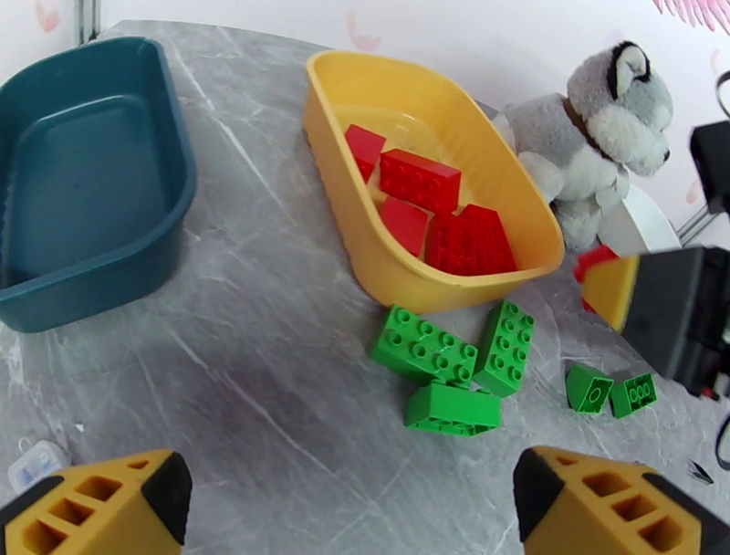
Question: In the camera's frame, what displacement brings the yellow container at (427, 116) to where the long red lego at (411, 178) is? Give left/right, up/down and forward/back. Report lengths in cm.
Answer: 3 to the left, 10 down and 10 back

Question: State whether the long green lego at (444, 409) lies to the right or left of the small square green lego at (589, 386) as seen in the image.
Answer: left

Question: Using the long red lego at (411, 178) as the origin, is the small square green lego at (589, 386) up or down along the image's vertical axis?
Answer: down

